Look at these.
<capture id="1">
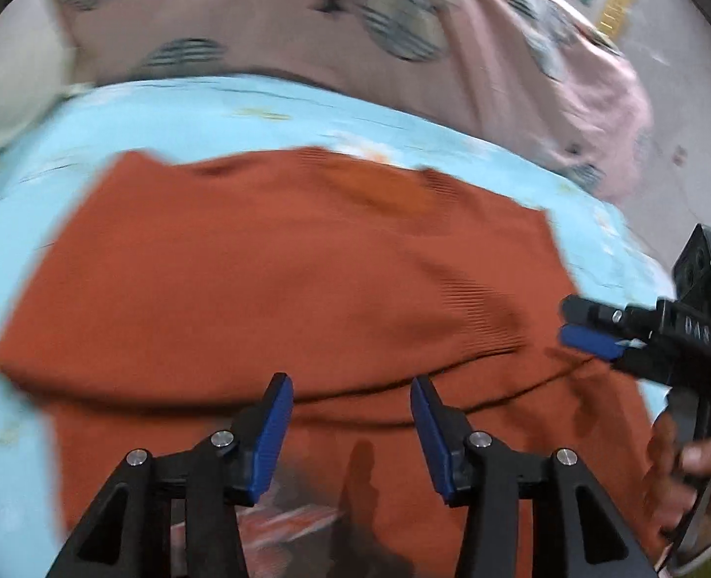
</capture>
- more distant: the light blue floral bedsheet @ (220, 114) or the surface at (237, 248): The light blue floral bedsheet @ (220, 114).
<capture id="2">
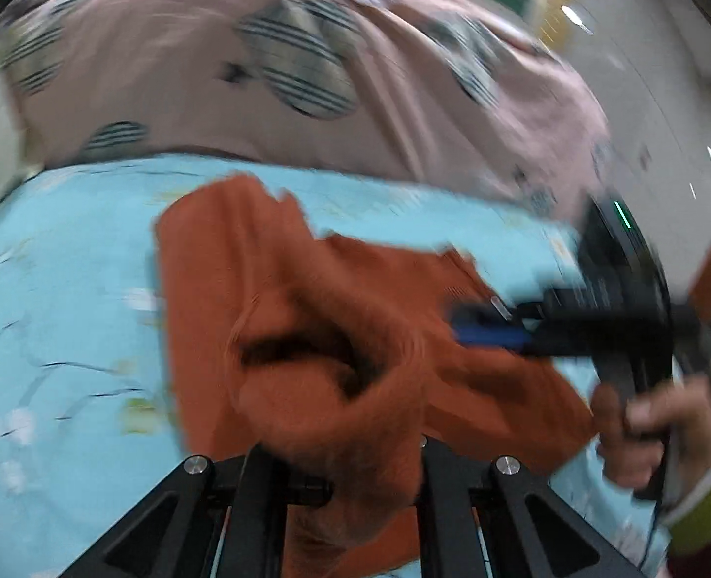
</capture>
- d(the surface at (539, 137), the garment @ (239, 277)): 0.637 m.
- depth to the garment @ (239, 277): 0.200 m.
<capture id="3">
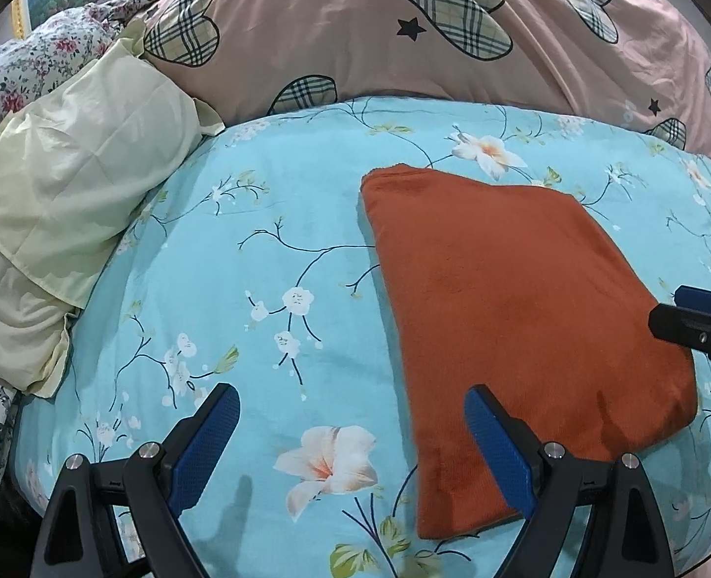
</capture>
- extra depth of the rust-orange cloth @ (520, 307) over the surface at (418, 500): 0.059 m.
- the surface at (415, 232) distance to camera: 0.247 m.
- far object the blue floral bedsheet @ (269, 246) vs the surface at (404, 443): The blue floral bedsheet @ (269, 246).
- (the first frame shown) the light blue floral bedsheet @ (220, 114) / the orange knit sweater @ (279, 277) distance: 0.261 m.
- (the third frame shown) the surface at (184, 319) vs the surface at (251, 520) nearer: The surface at (251, 520).
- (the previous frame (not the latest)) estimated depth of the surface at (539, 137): 0.499 m.
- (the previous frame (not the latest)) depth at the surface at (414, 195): 0.481 m.
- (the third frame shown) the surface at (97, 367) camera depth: 0.226 m.
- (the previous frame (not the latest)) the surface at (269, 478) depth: 0.063 m.
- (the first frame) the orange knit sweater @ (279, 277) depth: 0.155 m.
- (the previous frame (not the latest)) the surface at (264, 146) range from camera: 0.406 m.
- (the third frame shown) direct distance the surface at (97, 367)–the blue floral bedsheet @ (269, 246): 0.233 m.
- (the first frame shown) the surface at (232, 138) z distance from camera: 0.267 m.
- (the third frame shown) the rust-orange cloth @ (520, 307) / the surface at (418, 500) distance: 0.141 m.
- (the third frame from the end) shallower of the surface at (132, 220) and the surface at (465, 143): The surface at (132, 220).
